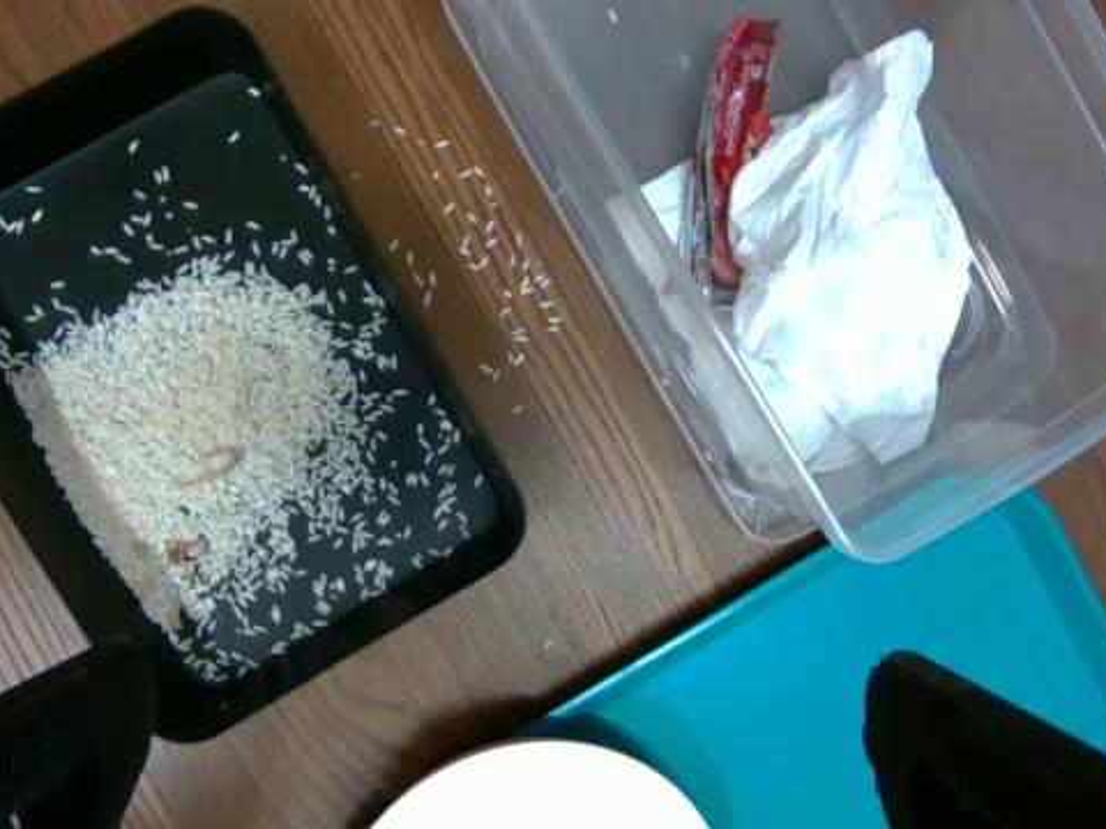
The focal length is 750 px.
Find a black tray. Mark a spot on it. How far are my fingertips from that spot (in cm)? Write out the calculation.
Where the fingertips would meet: pixel (508, 683), depth ≈ 9.5 cm
Black tray: pixel (185, 70), depth ≈ 33.9 cm
Forward = object depth - fingertip depth = 33.9 - 9.5 = 24.4 cm
Right of the fingertips ≈ -15.0 cm
Down from the fingertips ≈ -19.3 cm
Distance = √(forward² + right² + down²) = √(24.4² + (-15.0)² + (-19.3)²) = 34.5 cm
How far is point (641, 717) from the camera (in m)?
0.366
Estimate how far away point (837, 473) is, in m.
0.352
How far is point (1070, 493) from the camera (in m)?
0.391
